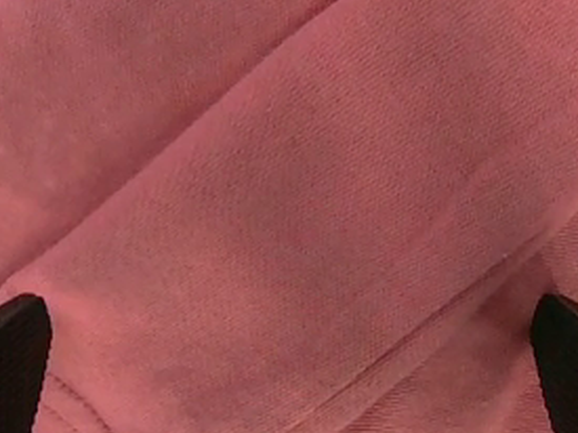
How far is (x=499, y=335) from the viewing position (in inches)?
5.60

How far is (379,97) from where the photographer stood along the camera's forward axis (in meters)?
0.129

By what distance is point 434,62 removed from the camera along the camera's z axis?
125 millimetres

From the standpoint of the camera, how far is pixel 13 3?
0.476 feet

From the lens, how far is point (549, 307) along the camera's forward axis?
140mm

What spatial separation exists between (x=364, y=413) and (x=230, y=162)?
5.2cm

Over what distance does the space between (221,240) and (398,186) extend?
3.3 centimetres

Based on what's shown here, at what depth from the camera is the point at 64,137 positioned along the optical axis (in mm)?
152

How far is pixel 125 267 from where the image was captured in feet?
0.502

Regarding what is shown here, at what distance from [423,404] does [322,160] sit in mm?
49

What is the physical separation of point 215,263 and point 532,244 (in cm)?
5.4

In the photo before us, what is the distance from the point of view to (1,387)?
0.129 meters

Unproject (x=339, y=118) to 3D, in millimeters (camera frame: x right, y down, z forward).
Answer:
(8, -16, 132)

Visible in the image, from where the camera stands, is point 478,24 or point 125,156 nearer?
point 478,24

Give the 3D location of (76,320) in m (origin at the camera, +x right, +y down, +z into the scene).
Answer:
(-0.041, 0.020, 0.160)

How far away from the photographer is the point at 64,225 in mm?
160

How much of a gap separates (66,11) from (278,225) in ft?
0.170

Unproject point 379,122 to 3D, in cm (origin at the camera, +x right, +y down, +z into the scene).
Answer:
(1.4, -1.5, 13.0)
